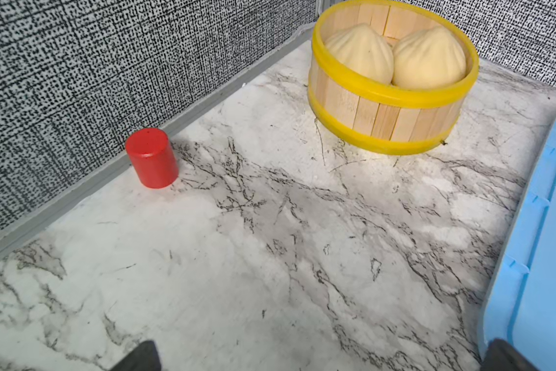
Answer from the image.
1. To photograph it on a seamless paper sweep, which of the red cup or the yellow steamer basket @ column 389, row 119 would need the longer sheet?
the yellow steamer basket
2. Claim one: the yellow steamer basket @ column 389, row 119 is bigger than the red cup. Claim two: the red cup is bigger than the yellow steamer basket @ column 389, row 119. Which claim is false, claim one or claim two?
claim two
